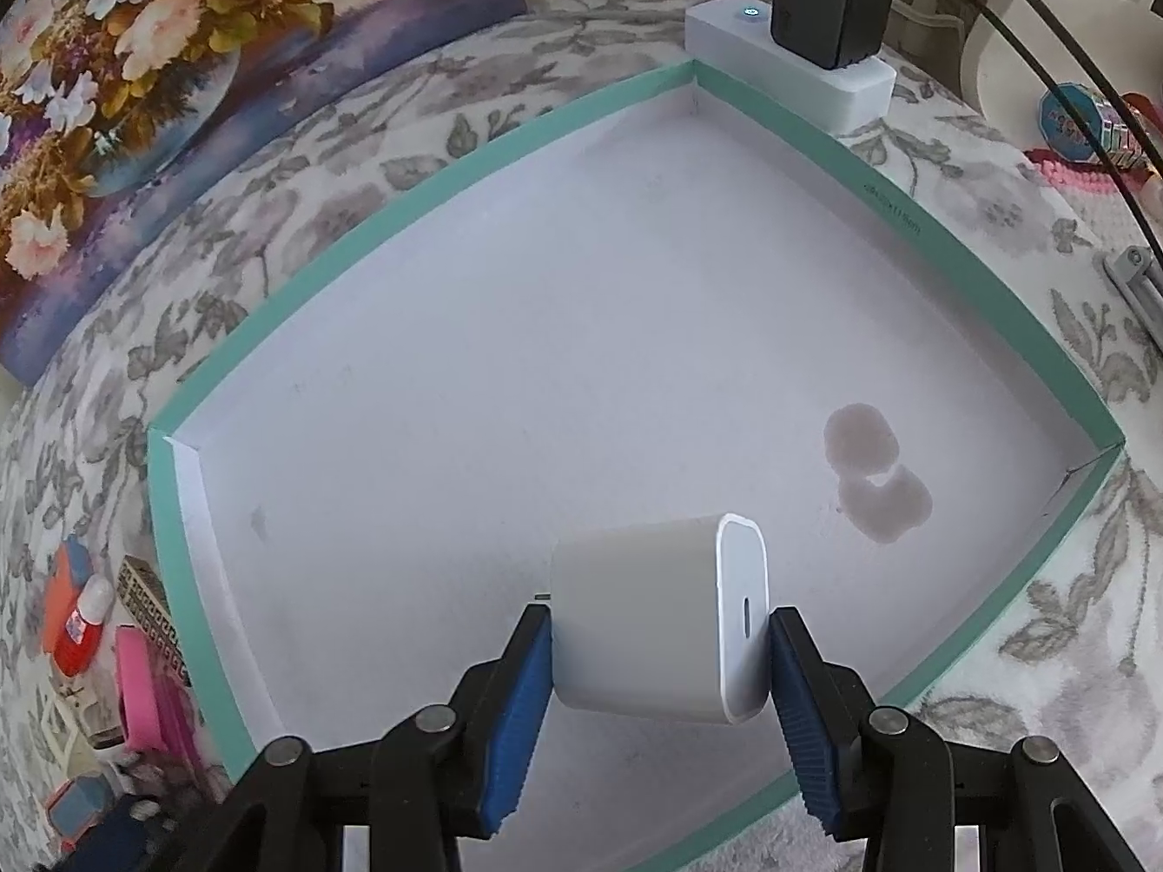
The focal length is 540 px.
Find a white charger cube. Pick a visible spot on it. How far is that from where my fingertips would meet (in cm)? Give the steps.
Where the fingertips would meet: at (659, 624), depth: about 12.9 cm
White charger cube: at (656, 604), depth: about 10.1 cm
Forward = object depth - fingertip depth = 10.1 - 12.9 = -2.8 cm
Right of the fingertips: about -0.1 cm
Down from the fingertips: about -1.2 cm
Distance = sqrt(forward^2 + right^2 + down^2) = sqrt((-2.8)^2 + (-0.1)^2 + (-1.2)^2) = 3.0 cm
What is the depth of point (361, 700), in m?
0.144
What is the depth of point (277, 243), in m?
0.214
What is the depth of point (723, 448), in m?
0.160
